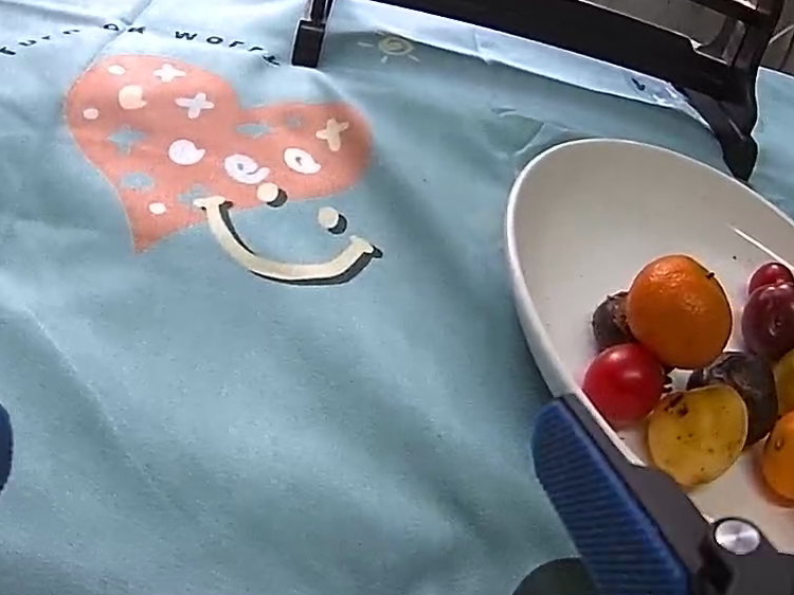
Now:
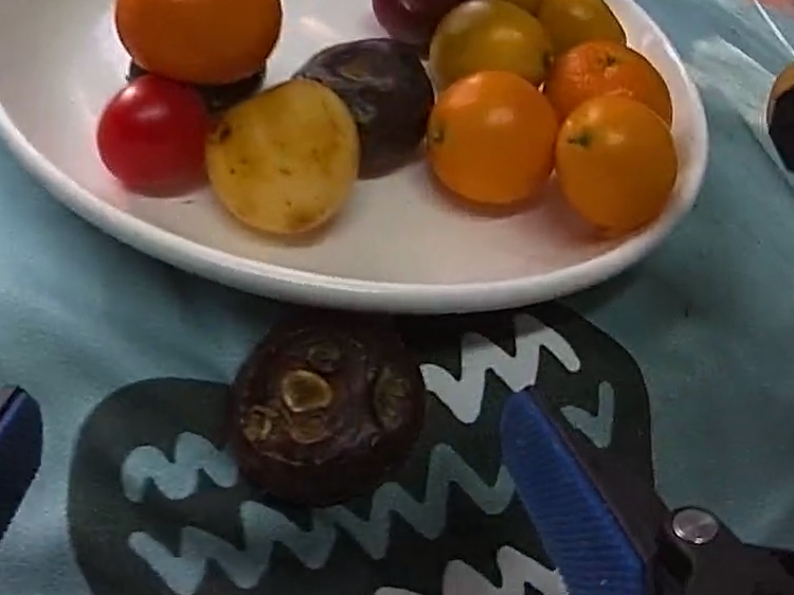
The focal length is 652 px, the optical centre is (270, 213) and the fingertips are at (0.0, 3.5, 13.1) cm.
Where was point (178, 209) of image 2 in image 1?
[617, 441]
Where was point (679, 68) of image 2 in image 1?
out of view
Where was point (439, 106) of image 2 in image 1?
[783, 423]
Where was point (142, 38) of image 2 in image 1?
[654, 323]
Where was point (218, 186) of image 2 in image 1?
[654, 438]
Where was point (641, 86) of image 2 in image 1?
out of view
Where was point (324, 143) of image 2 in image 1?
[735, 438]
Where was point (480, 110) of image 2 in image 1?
out of view
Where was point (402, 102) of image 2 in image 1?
[763, 410]
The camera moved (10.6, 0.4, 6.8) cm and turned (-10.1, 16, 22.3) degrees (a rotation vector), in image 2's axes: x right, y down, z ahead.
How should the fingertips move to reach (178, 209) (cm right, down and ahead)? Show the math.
In image 1: (617, 441)
Lens distortion: too large to triangulate
Estimated depth ~ 17.6 cm
Right of the camera = (x - centre x) * depth / focal length = (178 - 270) * 17.6 / 652 = -2.5 cm
Down from the camera = (y - centre y) * depth / focal length = (209 - 213) * 17.6 / 652 = -0.1 cm
From the fingertips = (right, down, depth) - fingertips = (-2.5, -0.1, 17.6) - (0.0, 3.5, 13.1) = (-2.5, -3.6, 4.5) cm
Would the fingertips close on that exact spot? no
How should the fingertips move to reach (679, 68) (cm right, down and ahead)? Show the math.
In image 1: out of view, so can't triangulate
Estimated depth ~ 20.7 cm
Right of the camera ~ 15.5 cm
Down from the camera ~ -5.5 cm
From the fingertips = (right, down, depth) - fingertips = (15.5, -5.5, 20.7) - (0.0, 3.5, 13.1) = (15.5, -9.0, 7.6) cm
Would the fingertips close on that exact spot? no
